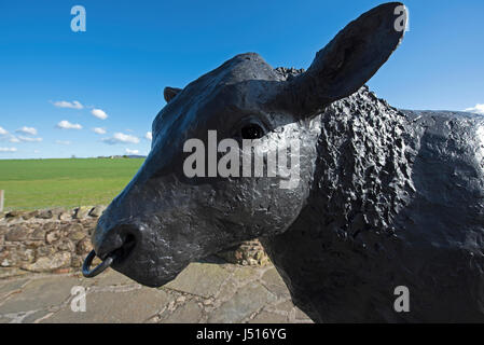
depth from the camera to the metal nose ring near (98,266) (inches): 20.8
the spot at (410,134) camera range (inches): 25.1
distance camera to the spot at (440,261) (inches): 21.7
